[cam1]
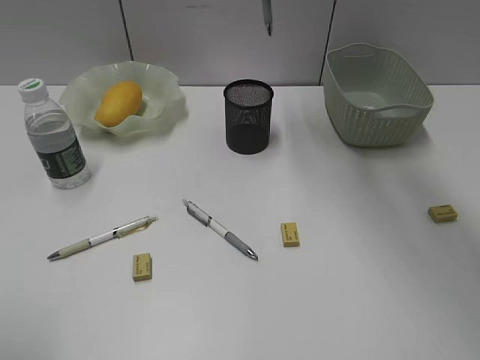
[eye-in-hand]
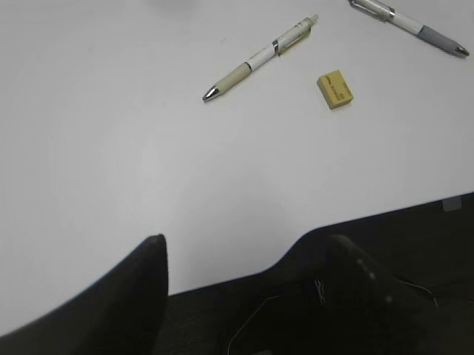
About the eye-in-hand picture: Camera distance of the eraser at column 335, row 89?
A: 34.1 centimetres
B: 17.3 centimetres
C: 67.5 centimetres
A
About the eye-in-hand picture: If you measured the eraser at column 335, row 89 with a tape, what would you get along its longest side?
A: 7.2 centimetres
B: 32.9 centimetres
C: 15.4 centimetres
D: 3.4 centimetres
D
